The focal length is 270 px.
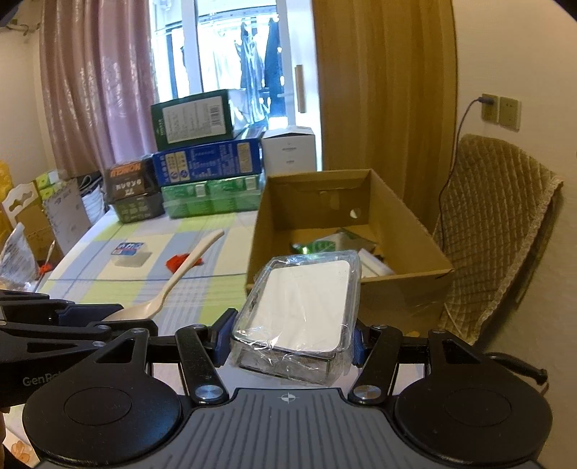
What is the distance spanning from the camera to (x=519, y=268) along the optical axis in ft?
1.543

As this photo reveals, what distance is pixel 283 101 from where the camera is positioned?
186.2cm

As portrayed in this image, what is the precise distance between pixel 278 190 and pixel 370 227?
8.14 inches

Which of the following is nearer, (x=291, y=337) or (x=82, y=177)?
(x=291, y=337)

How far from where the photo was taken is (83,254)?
22.41 inches

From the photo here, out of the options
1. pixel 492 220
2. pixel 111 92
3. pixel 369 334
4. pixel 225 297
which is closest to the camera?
pixel 369 334

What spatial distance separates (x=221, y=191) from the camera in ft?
2.096

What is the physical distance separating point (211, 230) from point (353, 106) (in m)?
0.545

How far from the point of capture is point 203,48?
1.362 m

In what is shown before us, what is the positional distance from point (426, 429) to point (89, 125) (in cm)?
199.6

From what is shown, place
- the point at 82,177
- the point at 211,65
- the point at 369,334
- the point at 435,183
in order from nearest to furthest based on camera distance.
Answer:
the point at 369,334 → the point at 435,183 → the point at 82,177 → the point at 211,65

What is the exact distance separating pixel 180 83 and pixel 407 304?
75.16 inches

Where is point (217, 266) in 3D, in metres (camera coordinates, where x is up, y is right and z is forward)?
(-0.031, -0.135, 0.496)

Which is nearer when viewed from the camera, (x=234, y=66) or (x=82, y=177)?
(x=82, y=177)

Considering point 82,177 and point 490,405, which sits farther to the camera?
point 82,177

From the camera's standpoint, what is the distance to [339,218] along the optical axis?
0.558 metres

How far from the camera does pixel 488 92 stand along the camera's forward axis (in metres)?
0.530

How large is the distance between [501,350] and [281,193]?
0.811 m

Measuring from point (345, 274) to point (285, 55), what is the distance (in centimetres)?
169.1

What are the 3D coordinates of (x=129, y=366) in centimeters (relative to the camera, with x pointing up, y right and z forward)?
(-3.2, -4.4, 6.0)

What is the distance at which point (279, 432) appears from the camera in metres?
0.045

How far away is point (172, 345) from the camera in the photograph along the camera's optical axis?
0.083 metres

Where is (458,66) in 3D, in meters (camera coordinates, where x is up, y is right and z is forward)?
(0.619, 0.573, 0.617)
